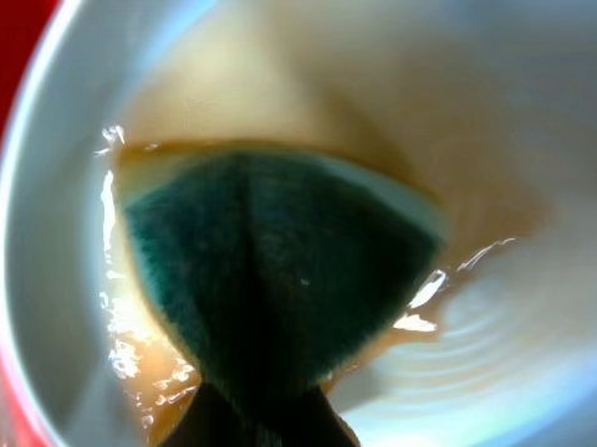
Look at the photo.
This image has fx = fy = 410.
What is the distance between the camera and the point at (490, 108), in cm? From the viewpoint of this photo, the point at (490, 108) is 8.6 centimetres away.
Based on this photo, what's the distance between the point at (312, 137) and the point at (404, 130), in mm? A string stretched from the point at (312, 137) to the point at (404, 130) would measure 20 millimetres.
